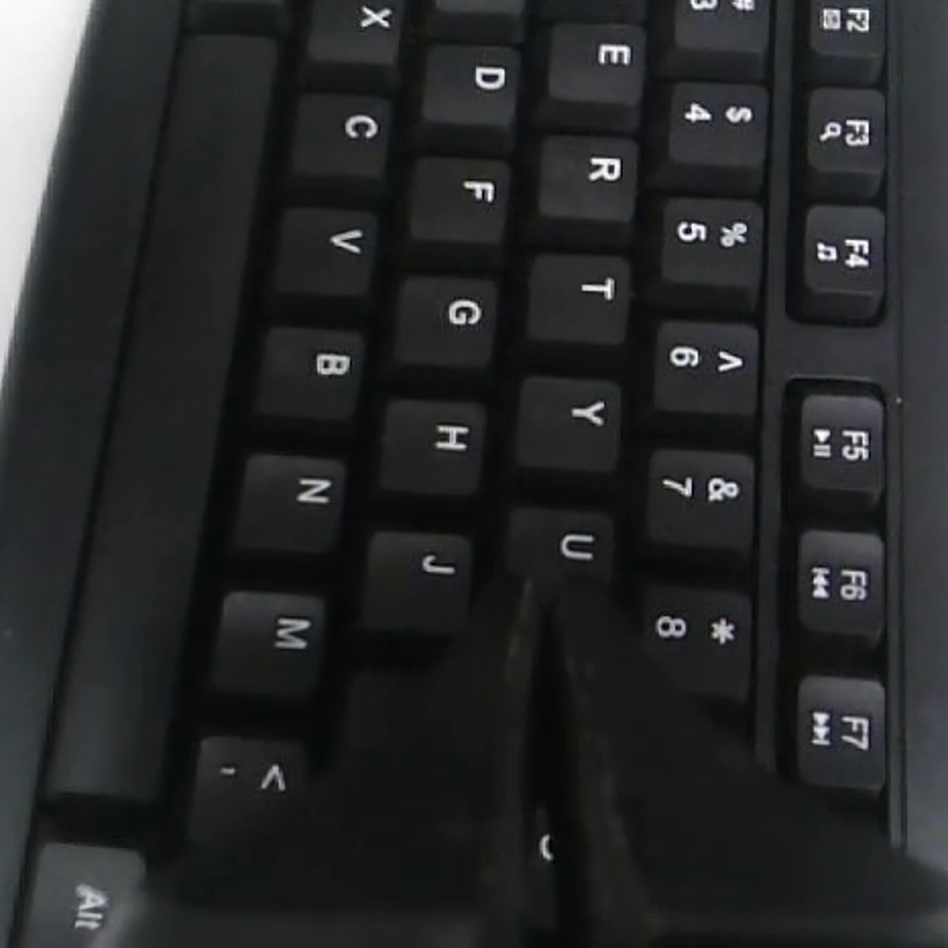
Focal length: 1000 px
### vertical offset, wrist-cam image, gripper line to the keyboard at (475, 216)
Up by 2.0 inches

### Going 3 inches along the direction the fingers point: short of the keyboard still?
Nope

